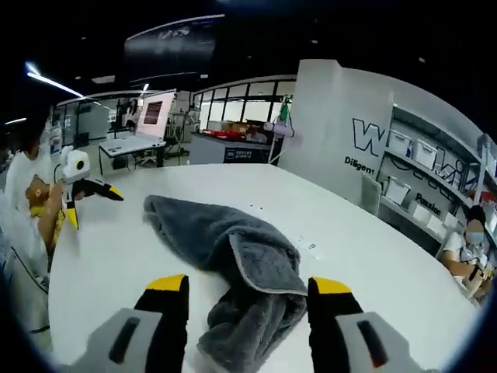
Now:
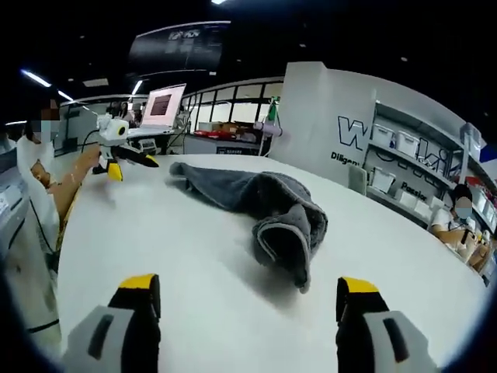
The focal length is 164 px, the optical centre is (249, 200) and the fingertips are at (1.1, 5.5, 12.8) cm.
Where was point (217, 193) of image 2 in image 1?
[187, 242]
